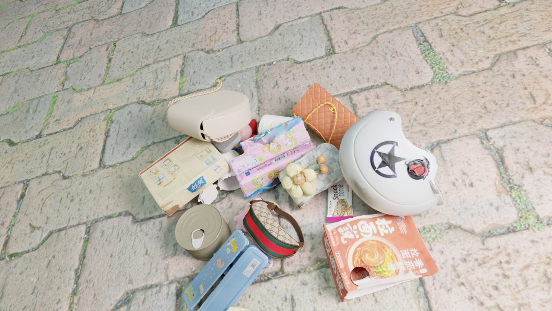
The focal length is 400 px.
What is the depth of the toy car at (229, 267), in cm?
96.2
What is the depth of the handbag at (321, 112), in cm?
110.0
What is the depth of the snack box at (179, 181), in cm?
107.4
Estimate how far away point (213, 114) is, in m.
1.063
